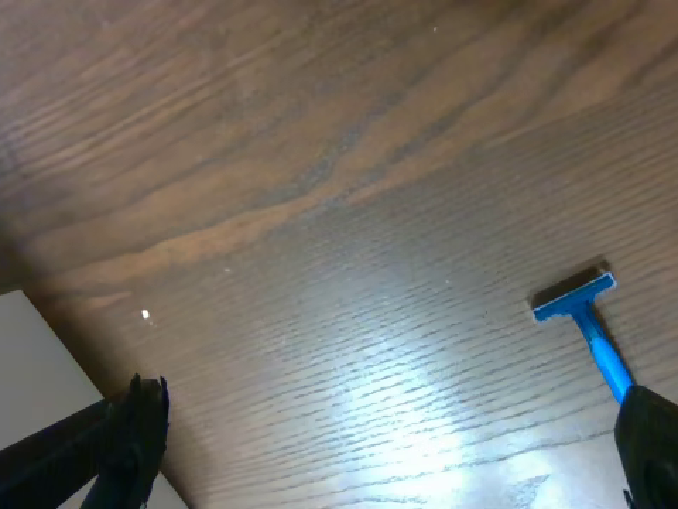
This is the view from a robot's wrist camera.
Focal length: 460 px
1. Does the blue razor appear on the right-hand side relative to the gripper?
Yes
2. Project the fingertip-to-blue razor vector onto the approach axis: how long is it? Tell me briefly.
It's 12.6 cm.
